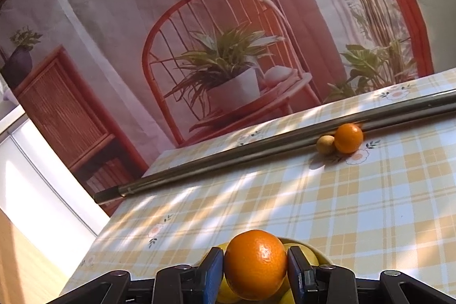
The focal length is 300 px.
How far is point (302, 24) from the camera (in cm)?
71.7
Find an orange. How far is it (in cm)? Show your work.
Location: (349, 137)
Opposite edges: (348, 123), (348, 153)
Apparent size = 153 - 123 = 30 px
Physical size ~ 3.7 cm
Depth = focal length * physical size / apparent size = 300 * 3.7 / 30 = 37.0 cm
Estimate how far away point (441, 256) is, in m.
0.196
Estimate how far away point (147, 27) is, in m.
0.616
